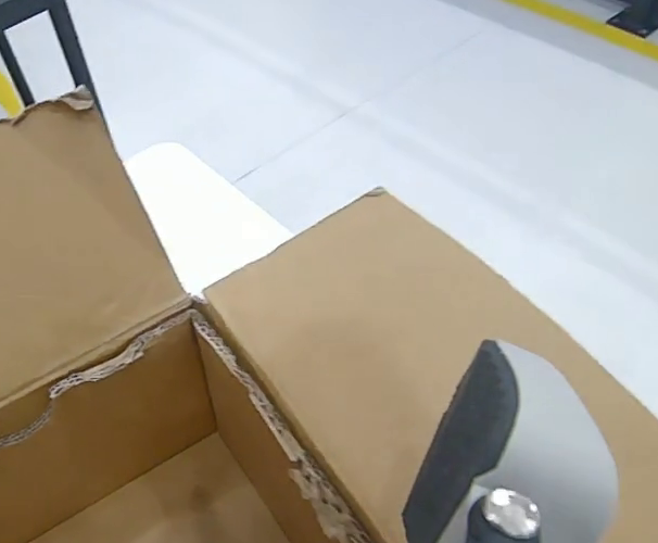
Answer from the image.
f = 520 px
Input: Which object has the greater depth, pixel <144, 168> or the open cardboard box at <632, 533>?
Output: pixel <144, 168>
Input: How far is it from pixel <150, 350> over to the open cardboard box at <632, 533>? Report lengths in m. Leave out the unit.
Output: 0.23
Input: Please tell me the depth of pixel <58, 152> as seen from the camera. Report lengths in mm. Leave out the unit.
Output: 284
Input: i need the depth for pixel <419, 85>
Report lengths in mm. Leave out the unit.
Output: 1585
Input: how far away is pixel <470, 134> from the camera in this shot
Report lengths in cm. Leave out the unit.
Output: 146
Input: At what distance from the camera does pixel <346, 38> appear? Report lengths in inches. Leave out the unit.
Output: 68
